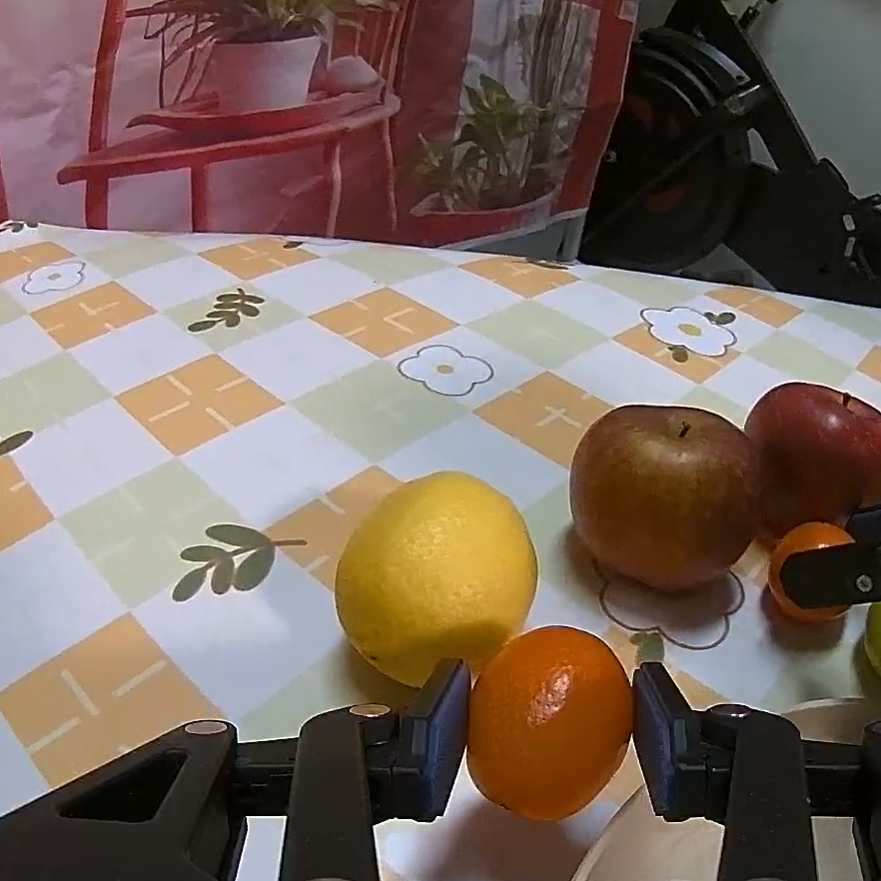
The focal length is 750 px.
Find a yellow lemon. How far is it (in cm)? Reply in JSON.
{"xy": [438, 591], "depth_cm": 18.7}
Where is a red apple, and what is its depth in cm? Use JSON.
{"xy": [827, 456], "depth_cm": 25.9}
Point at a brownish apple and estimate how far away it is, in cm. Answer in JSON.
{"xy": [662, 501], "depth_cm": 22.9}
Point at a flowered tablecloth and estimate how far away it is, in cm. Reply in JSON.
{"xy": [163, 387], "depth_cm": 29.7}
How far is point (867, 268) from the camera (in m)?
1.17
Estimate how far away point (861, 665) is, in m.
0.25
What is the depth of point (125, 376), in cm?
29.8
